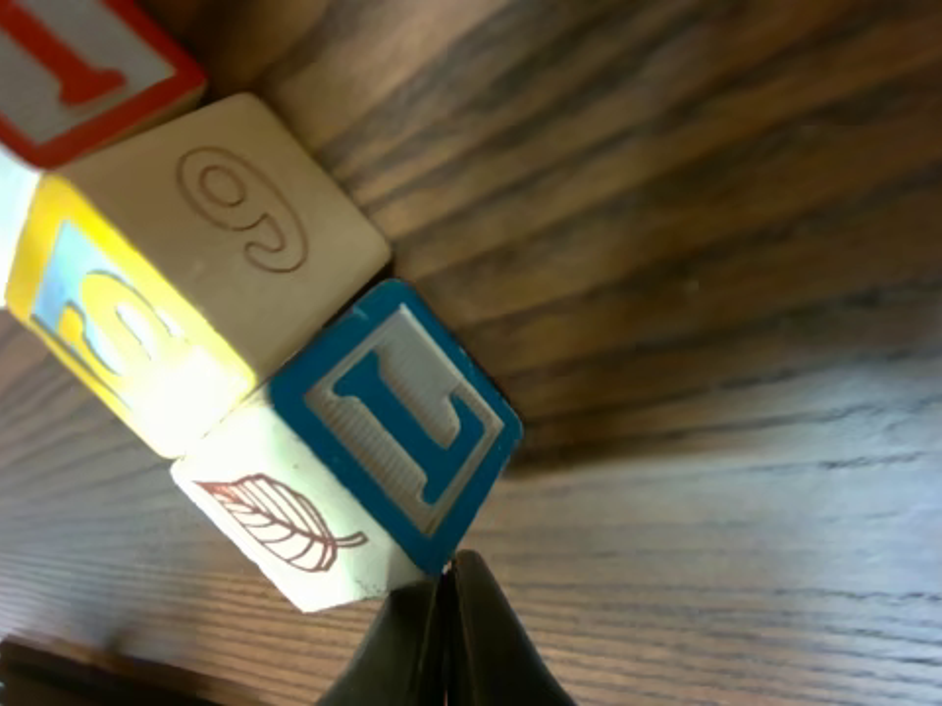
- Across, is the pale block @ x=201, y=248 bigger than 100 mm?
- No.
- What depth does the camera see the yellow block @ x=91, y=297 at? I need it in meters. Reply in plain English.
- The distance from the camera to the yellow block @ x=91, y=297 is 0.072 m.
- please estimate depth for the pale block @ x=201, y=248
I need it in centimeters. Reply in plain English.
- In camera coordinates, the pale block @ x=201, y=248 has a depth of 7.0 cm.
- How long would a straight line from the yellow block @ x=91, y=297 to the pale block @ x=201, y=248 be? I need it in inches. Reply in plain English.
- distance from the yellow block @ x=91, y=297 to the pale block @ x=201, y=248 is roughly 0.6 in
